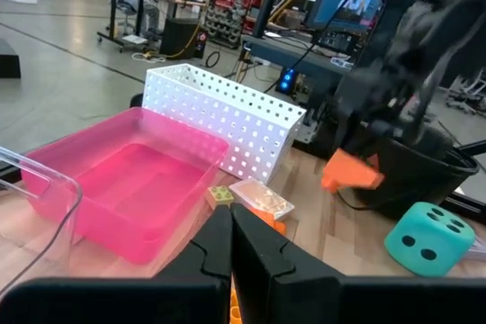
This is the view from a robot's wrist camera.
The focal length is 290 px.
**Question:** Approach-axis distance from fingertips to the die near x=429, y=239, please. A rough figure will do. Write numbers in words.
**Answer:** twenty-four centimetres

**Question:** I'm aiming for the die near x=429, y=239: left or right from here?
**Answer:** right

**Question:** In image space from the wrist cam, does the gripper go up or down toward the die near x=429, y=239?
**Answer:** down

